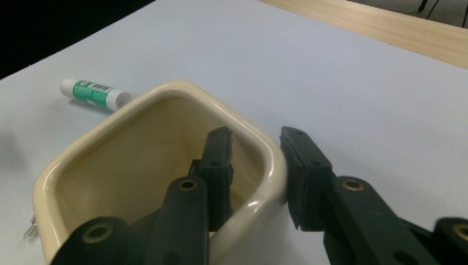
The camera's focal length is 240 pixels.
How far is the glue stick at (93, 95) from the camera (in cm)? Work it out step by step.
Real size ≈ 2.4 cm
Opposite edges: (91, 104), (97, 84)
Size in the image = sqrt((97 - 91)^2 + (104 - 84)^2) = 21 px
Distance = focal length * real size / size in the image = 240 * 2.4 / 21 = 27.4 cm
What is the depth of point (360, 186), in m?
0.07
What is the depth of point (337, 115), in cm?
21.7
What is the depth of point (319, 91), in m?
0.24
